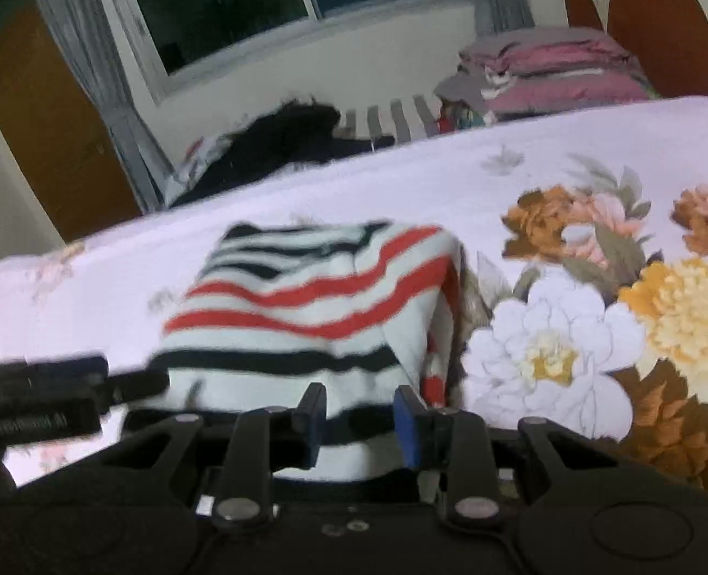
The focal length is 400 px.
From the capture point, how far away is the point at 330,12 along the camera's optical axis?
1547 mm

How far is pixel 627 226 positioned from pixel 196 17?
2044 mm

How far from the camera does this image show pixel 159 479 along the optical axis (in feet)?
0.198

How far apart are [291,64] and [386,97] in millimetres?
469

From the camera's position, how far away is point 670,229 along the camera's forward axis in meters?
0.261

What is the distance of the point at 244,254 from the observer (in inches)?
13.71

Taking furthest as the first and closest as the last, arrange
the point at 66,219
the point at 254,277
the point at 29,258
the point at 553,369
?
1. the point at 66,219
2. the point at 29,258
3. the point at 254,277
4. the point at 553,369

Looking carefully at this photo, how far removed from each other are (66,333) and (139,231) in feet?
0.720

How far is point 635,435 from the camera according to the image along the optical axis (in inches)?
6.74

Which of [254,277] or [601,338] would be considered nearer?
[601,338]

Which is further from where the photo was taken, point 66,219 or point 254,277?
point 66,219

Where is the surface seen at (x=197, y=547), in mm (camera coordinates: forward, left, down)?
(45, 22, 36)

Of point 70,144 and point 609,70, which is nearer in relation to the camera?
point 609,70

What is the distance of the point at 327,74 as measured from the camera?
168.2 centimetres

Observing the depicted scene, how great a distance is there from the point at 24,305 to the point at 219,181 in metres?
0.777

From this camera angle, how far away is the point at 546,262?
29.0 centimetres

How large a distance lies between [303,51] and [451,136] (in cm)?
147.0

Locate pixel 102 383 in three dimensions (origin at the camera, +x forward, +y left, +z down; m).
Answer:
(0.156, 0.116, 0.043)

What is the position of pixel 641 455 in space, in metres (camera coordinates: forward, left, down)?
(0.161, -0.153, 0.089)

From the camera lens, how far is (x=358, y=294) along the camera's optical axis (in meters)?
0.268

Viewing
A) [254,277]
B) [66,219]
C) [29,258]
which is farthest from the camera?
[66,219]

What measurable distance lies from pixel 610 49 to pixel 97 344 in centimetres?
124.0

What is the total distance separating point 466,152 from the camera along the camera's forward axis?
0.455 meters
